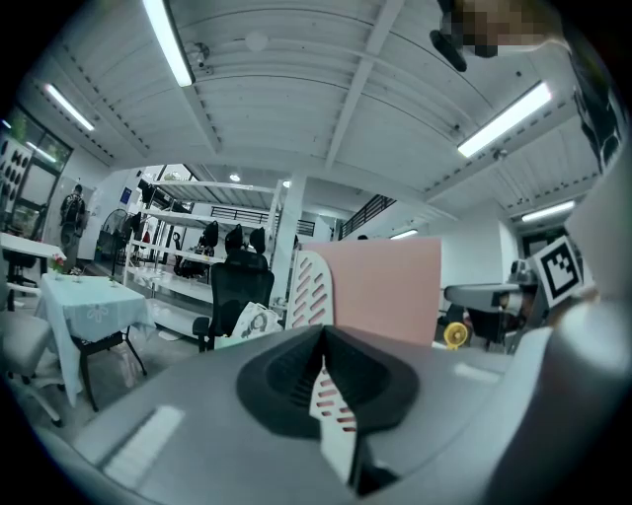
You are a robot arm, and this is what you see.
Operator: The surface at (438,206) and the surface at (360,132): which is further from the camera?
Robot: surface at (438,206)
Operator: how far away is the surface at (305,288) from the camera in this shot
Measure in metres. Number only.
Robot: 0.28
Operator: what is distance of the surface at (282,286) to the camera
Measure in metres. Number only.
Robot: 1.96
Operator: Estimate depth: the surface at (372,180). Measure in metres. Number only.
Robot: 2.41
